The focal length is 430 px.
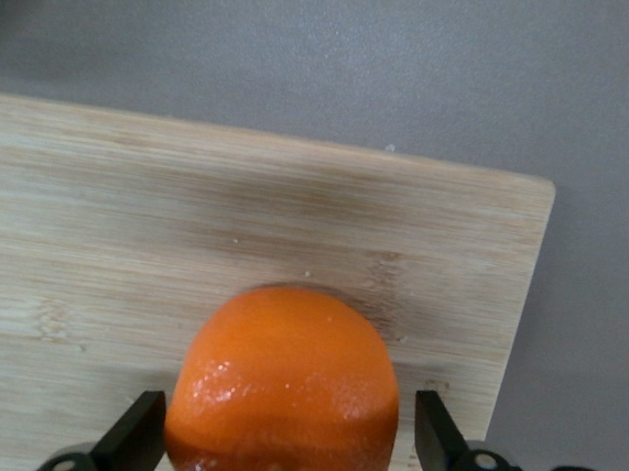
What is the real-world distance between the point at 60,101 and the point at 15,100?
1.5cm

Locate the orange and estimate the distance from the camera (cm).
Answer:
[283,372], 11.8 cm

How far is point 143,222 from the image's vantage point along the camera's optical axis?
154 millimetres

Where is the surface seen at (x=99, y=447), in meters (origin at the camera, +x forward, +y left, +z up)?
(0.115, 0.058, -0.058)

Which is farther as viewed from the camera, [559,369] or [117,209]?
[559,369]

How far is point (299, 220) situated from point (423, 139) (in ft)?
0.184

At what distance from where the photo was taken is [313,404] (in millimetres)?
116

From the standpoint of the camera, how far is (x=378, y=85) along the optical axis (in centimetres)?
15.5

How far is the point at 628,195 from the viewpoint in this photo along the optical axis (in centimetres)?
16.5

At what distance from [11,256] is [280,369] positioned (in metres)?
0.113

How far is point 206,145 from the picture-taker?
0.148 metres

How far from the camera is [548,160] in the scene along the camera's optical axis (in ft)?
0.530

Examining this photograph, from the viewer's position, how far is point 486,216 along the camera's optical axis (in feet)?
0.502

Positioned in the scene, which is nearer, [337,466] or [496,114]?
[337,466]

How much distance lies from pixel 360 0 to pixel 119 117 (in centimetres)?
9.3

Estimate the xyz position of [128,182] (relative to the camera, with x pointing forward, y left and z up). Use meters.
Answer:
(0.151, 0.066, 0.019)

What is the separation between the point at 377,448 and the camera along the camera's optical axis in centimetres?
12.5
